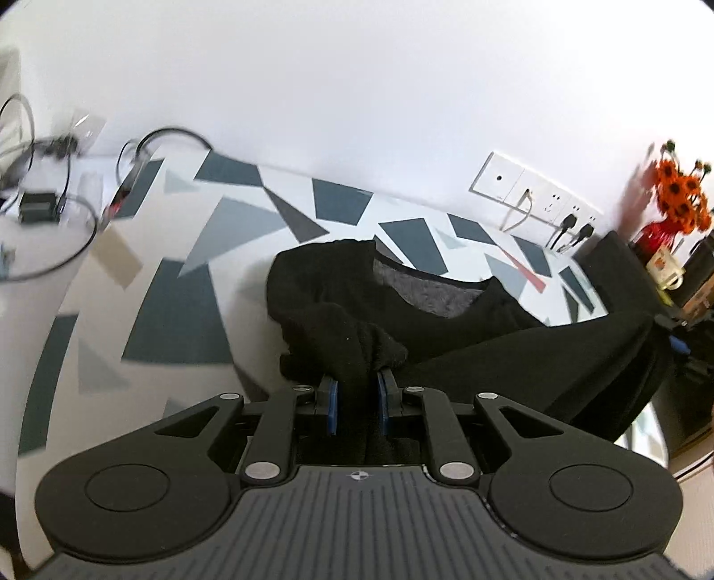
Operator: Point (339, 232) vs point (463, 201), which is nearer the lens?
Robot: point (339, 232)
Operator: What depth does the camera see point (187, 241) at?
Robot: 357 mm
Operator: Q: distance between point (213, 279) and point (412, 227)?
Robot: 335 mm
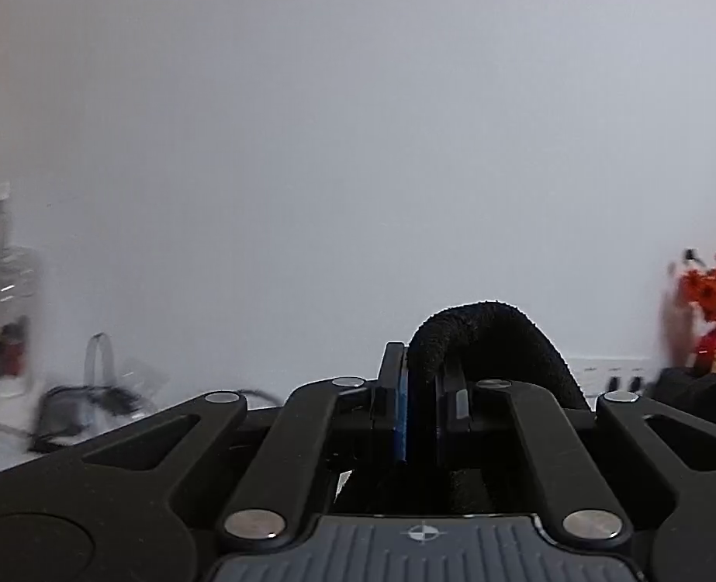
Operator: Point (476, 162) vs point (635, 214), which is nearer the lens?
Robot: point (476, 162)
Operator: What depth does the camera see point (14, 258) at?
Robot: 714 mm
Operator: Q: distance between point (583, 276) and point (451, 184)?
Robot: 406 mm
